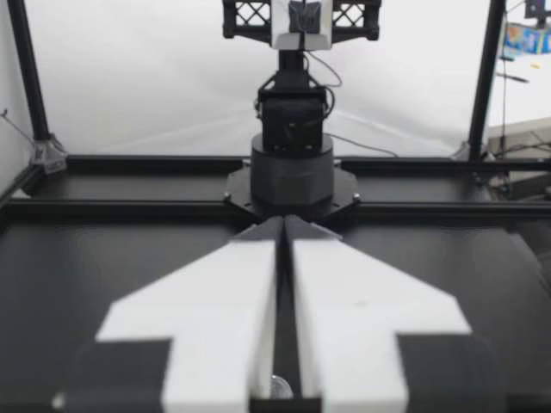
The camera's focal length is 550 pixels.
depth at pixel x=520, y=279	645 millimeters.
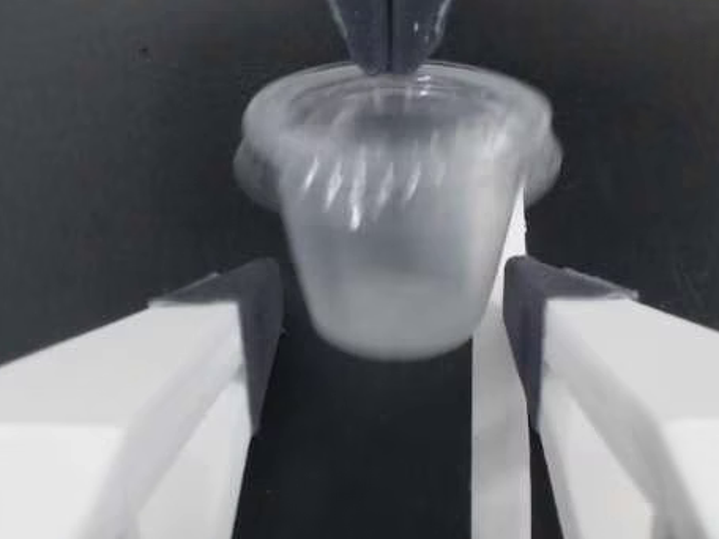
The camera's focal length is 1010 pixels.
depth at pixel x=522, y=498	148 millimeters.
